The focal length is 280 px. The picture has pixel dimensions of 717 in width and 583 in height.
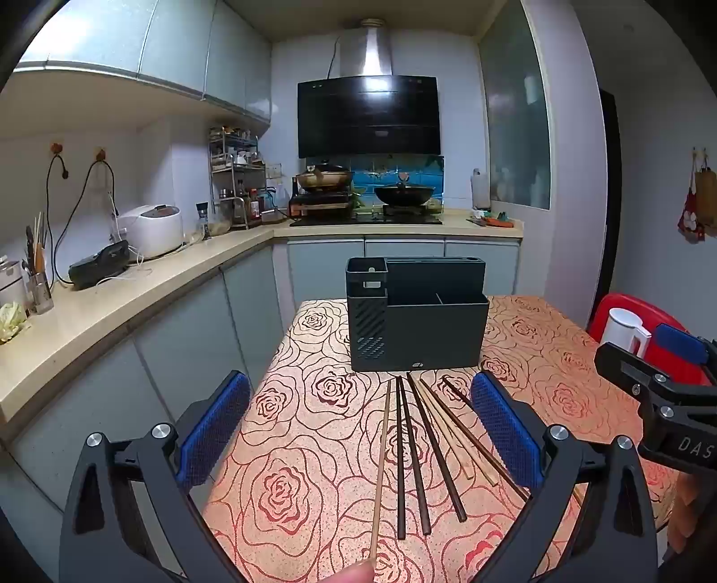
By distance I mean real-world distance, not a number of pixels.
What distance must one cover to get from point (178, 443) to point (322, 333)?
48.5 centimetres

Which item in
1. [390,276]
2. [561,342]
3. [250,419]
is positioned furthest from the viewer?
[561,342]

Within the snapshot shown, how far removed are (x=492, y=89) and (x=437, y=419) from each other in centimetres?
176.9

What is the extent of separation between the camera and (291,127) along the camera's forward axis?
4.998ft

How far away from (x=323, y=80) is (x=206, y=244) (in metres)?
1.19

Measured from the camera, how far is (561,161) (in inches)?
28.95

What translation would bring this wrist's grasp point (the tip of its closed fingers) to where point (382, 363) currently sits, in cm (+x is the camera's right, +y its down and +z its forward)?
(3.8, 6.7, 28.8)

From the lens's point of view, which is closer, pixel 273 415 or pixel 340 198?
pixel 273 415

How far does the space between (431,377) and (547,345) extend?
265 mm

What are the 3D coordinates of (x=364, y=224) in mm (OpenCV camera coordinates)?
(30, -343, 1255)

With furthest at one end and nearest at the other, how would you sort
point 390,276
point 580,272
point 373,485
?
point 580,272 → point 390,276 → point 373,485

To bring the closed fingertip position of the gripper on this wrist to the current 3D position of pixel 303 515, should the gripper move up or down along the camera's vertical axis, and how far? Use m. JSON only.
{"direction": "down", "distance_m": 0.176}

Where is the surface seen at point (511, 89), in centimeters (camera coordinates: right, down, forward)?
(77.8, -105.5, 93.1)

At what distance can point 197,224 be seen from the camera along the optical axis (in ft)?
3.84

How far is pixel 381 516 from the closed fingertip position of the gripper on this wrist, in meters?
0.19

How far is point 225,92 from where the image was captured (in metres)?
0.96

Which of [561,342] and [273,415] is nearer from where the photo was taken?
[273,415]

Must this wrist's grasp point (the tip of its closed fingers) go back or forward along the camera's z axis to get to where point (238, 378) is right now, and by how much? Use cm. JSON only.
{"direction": "back", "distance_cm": 3.3}

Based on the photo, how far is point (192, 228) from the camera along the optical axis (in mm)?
1128

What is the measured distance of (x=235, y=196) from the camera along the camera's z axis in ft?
4.15

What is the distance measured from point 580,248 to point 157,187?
188.6 centimetres

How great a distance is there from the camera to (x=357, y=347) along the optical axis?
409 millimetres

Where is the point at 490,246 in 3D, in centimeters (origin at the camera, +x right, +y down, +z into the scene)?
(61.1, -23.8, 116.3)

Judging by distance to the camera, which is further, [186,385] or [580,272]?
[580,272]

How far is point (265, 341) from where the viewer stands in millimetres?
1209

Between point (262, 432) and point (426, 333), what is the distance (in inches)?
10.45

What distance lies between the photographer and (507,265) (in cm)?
118.5
